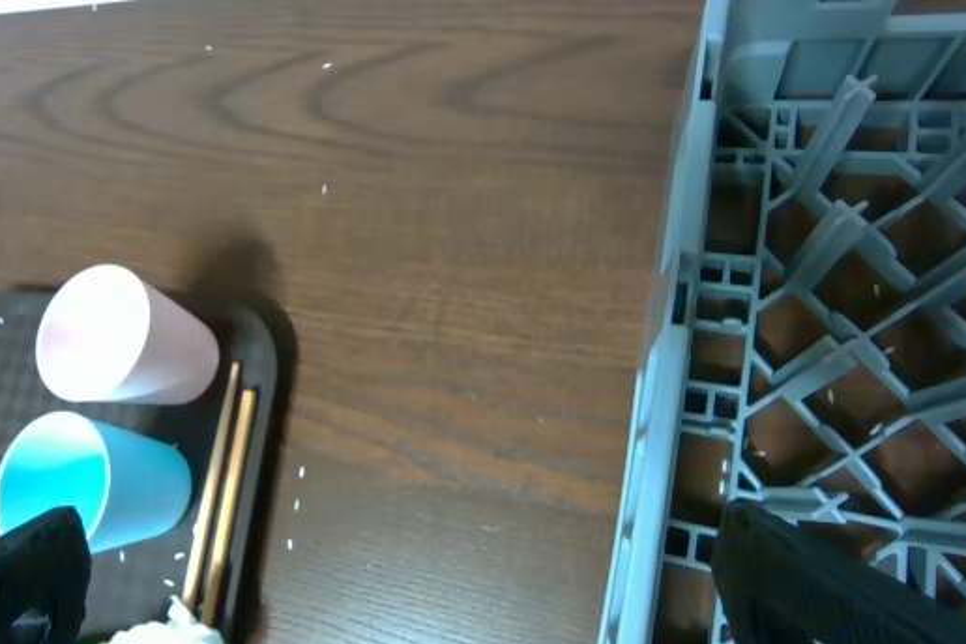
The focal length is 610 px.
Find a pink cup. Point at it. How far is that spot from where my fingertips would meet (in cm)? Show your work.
Where the fingertips would meet: at (404, 557), depth ≈ 9.5 cm
Pink cup: at (126, 349), depth ≈ 33.3 cm
Forward = object depth − fingertip depth = 33.3 − 9.5 = 23.8 cm
Right of the fingertips ≈ -15.3 cm
Down from the fingertips ≈ -2.7 cm
Distance = √(forward² + right² + down²) = √(23.8² + (-15.3)² + (-2.7)²) = 28.4 cm
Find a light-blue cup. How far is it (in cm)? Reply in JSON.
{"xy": [81, 465], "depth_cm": 35.3}
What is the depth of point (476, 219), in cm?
37.2
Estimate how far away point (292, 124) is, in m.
0.437
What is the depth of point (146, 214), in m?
0.460
